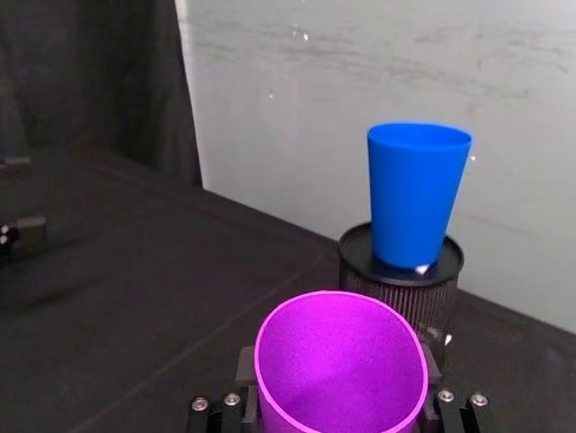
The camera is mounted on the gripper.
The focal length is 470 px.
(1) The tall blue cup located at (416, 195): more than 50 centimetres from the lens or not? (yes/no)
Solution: no
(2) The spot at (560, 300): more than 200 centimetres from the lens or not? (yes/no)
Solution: no
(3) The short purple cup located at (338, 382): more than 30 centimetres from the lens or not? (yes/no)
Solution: no
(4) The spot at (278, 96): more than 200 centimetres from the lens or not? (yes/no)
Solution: no
